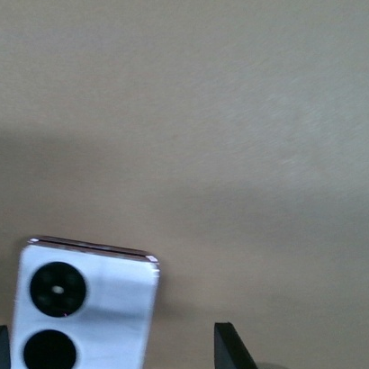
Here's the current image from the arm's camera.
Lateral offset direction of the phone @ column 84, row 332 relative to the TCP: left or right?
left
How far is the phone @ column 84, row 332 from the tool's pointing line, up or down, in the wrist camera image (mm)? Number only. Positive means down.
12
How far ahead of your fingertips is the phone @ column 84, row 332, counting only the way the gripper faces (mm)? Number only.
20
